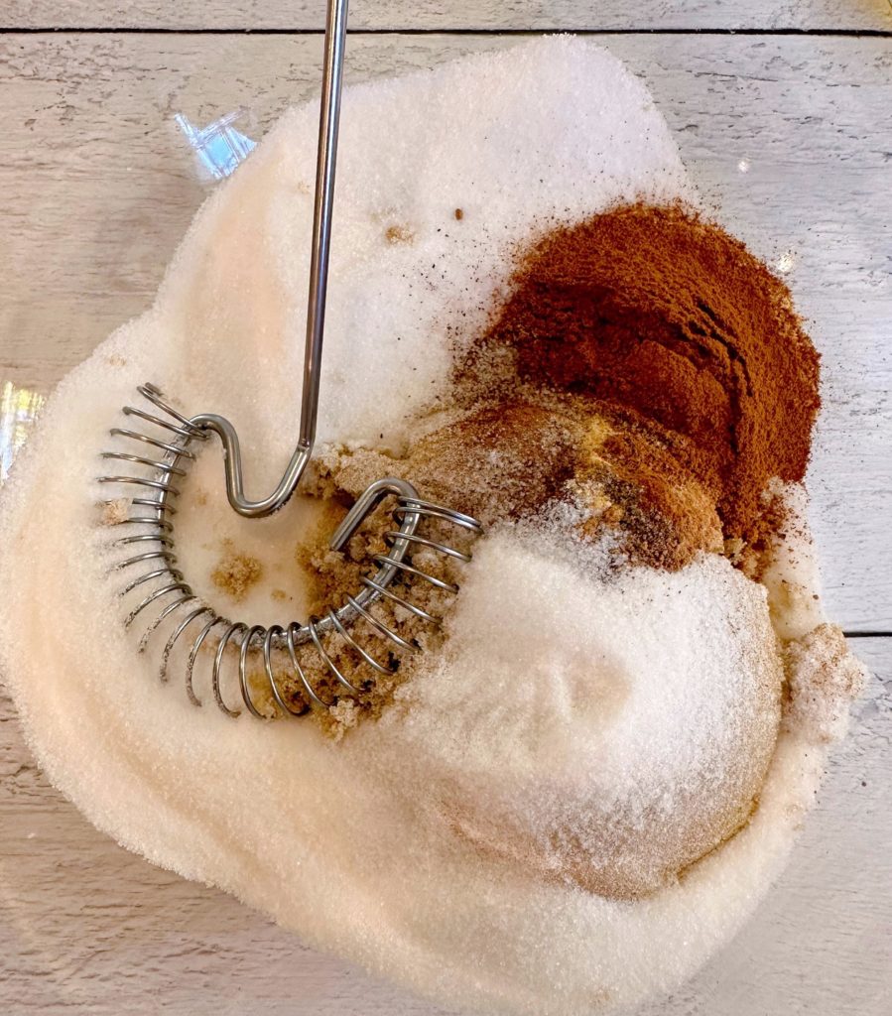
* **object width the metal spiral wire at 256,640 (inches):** 2.3
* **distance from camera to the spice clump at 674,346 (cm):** 19.7
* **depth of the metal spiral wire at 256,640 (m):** 0.186
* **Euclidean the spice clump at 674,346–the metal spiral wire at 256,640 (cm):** 9.2
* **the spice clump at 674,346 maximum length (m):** 0.064
